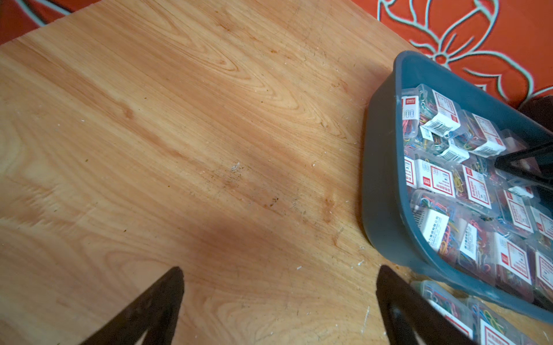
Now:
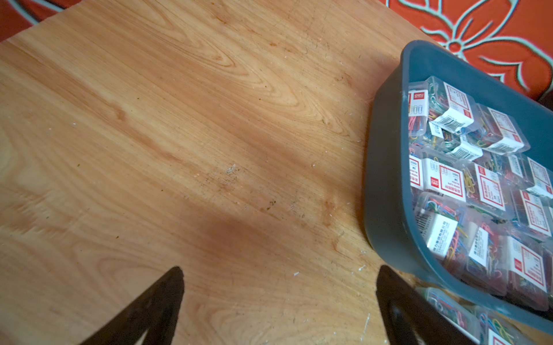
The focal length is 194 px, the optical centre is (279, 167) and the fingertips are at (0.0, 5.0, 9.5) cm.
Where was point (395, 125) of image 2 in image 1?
[390, 127]
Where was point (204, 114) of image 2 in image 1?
[208, 114]
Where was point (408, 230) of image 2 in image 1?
[406, 223]
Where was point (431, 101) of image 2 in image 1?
[421, 106]
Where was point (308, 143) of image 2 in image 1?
[308, 144]
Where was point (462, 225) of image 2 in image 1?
[452, 221]
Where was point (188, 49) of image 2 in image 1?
[193, 53]
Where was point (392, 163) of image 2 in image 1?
[388, 162]
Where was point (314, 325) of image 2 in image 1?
[317, 318]
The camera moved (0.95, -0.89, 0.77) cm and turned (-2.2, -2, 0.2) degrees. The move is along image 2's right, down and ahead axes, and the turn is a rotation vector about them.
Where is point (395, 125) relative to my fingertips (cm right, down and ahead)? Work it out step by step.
Match in image 1: (390, 127)
Lens distortion: small
With the camera's turn undone = (390, 127) rotated by (2.2, 2, -0.2) degrees = (400, 118)
Shift in y = 118 - 125 = -7 px, too small to triangulate
Estimated depth: about 18.3 cm
Right of the camera: about 11.0 cm
Down from the camera: about -3.7 cm
From the fingertips = (right, down, depth) - fingertips = (11.0, -3.7, 18.3) - (0.0, 5.0, 9.5) = (11.0, -8.7, 8.8) cm
Between the fingers? no
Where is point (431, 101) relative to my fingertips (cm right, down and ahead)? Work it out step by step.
Match in image 1: (421, 106)
Lens distortion: small
With the camera's turn undone = (421, 106) rotated by (2.2, 2, -0.2) degrees = (433, 95)
Shift in y = 95 - 101 = -6 px, too small to triangulate
Estimated depth: about 23.4 cm
Right of the camera: about 18.4 cm
Down from the camera: about -7.5 cm
From the fingertips = (right, down, depth) - fingertips = (18.4, -7.5, 23.4) - (0.0, 5.0, 9.5) = (18.4, -12.5, 13.9) cm
Between the fingers? no
